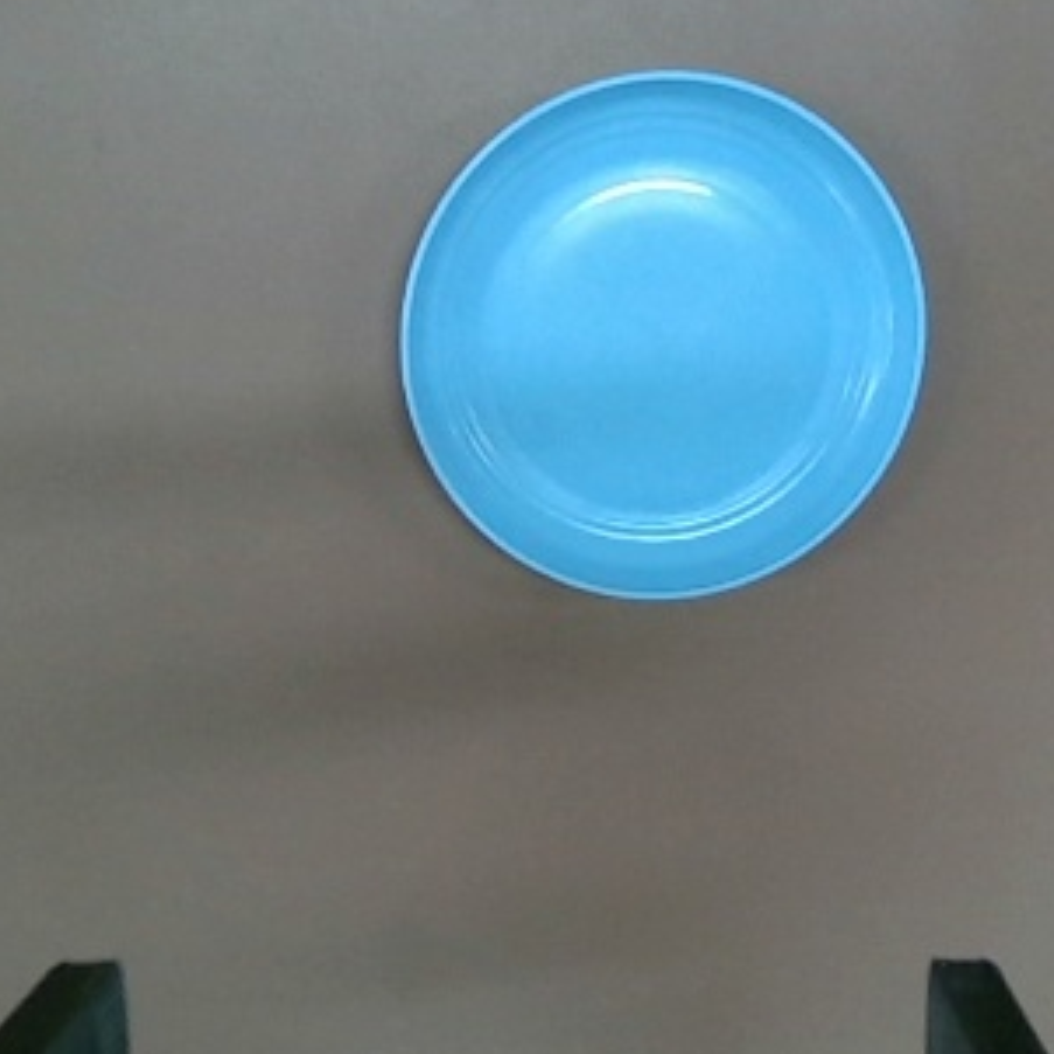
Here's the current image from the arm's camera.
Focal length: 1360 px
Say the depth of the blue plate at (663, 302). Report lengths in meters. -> 0.521m
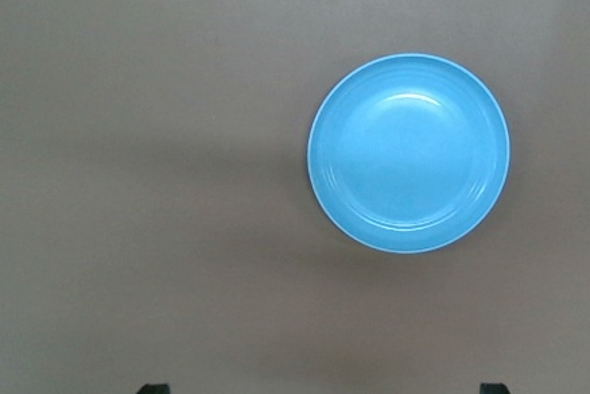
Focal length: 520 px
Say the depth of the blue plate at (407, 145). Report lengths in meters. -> 0.526m
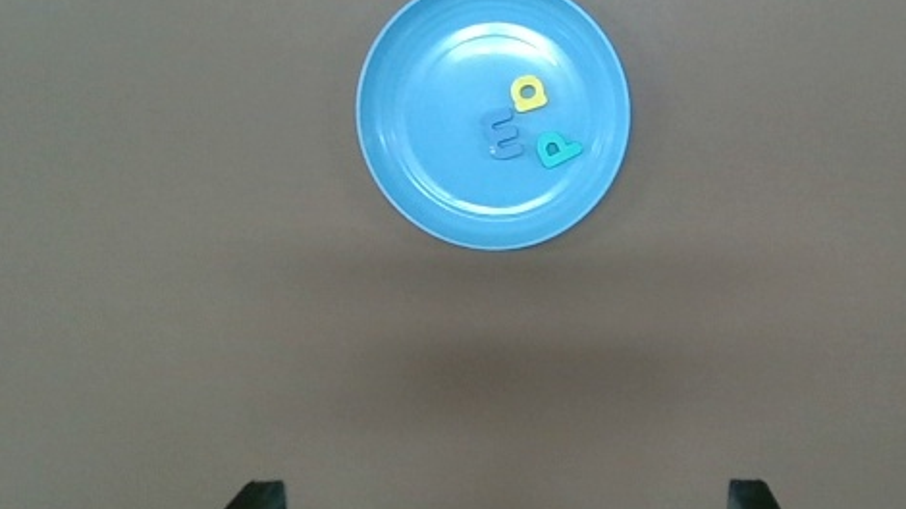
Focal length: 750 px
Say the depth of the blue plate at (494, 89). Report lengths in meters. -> 0.556m
